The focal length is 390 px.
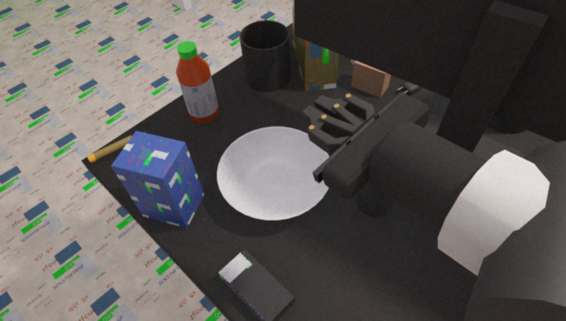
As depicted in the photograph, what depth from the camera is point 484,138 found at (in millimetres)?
654

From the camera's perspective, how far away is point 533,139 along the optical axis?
2.171ft

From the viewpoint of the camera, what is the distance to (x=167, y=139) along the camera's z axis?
51.9cm

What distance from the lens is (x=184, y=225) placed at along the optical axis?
57.6cm

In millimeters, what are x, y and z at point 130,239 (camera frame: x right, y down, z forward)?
(-521, 270, 1333)

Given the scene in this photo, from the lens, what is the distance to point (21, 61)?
1.962 meters

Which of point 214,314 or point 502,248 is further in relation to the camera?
point 214,314

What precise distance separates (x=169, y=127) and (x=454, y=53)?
1.579 feet

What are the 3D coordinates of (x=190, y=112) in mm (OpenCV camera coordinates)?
(-166, -86, 701)

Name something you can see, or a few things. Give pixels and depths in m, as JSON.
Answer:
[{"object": "bottle", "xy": [196, 83], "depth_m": 0.640}, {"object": "bowl", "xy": [271, 173], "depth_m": 0.633}, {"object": "monitor", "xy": [442, 51], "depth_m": 0.503}, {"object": "charger", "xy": [409, 88], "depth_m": 0.727}]

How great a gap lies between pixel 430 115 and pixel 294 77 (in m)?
0.267

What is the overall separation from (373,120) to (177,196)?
1.013 feet

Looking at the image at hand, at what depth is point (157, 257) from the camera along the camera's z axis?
4.234 feet

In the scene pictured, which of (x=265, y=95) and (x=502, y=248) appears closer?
(x=502, y=248)

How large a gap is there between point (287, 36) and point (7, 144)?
1.472 m

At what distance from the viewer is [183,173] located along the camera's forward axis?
1.745 feet

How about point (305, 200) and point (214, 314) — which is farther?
point (214, 314)

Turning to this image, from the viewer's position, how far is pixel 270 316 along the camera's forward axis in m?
0.481
